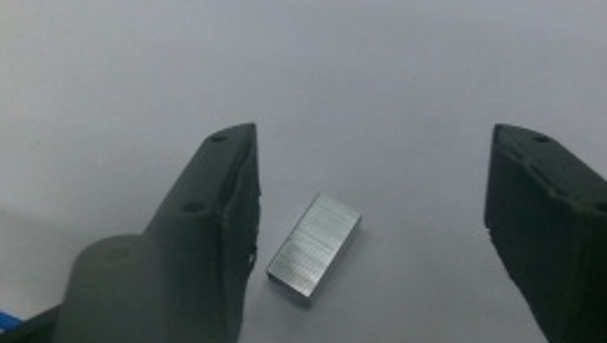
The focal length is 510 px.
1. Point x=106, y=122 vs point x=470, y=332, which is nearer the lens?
point x=470, y=332
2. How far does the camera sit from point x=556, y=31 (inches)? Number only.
6.3
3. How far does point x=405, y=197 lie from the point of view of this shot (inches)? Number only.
5.4
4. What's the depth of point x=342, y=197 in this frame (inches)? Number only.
5.4
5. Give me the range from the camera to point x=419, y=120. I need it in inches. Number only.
5.8
